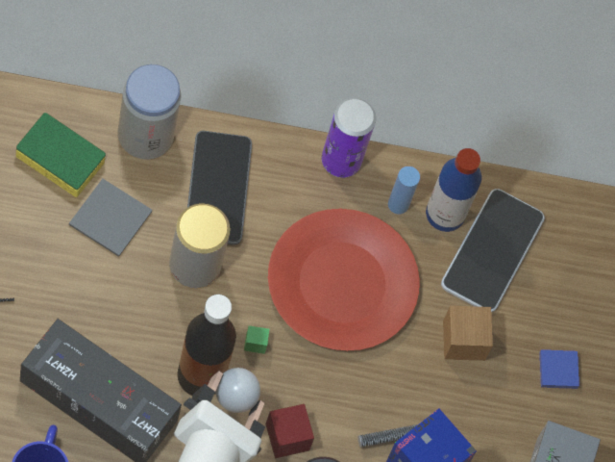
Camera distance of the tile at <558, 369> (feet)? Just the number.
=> 11.1
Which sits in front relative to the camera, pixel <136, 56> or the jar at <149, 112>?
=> jar at <149, 112>
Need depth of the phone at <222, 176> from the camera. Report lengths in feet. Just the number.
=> 11.3
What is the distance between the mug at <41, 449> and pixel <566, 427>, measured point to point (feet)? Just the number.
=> 2.1
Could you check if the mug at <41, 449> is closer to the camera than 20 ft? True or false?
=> true
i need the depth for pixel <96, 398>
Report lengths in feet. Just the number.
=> 10.6
